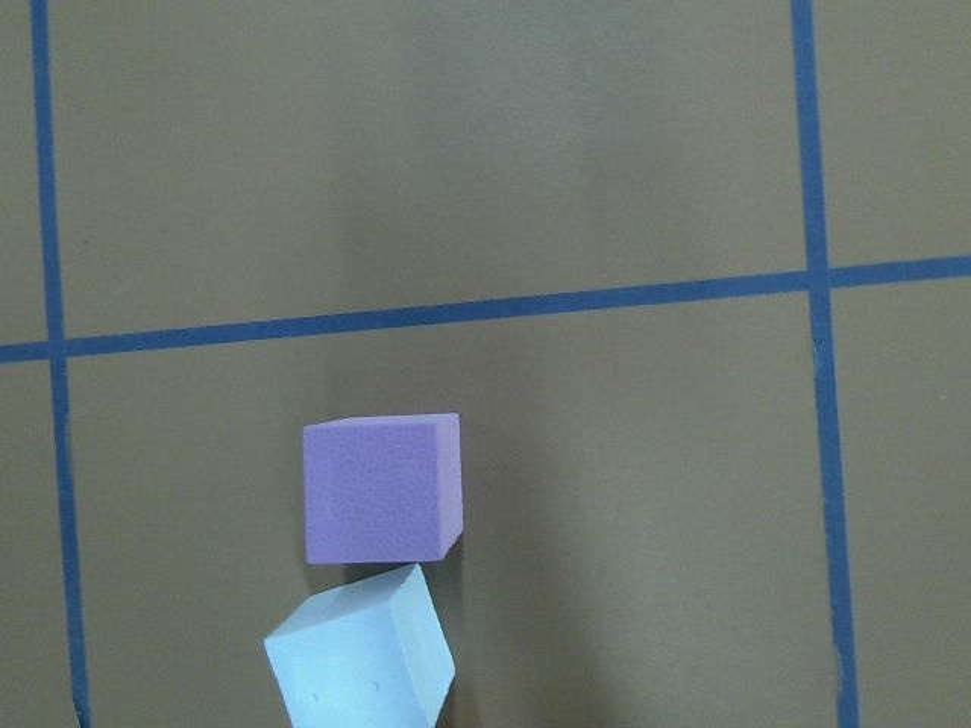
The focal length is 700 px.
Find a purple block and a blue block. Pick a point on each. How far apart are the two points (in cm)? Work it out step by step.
Purple block: pixel (383, 476), depth ≈ 30.4 cm
Blue block: pixel (358, 658), depth ≈ 30.7 cm
Gap in the image plane ≈ 8.1 cm
Depth gap = 30.7 - 30.4 = 0.3 cm
Straight-line distance = √(gap in the image plane² + depth gap²) = √(8.1² + 0.3²) = 8.1 cm
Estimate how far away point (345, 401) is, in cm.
36.7
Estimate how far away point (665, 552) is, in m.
0.35
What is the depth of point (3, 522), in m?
0.39
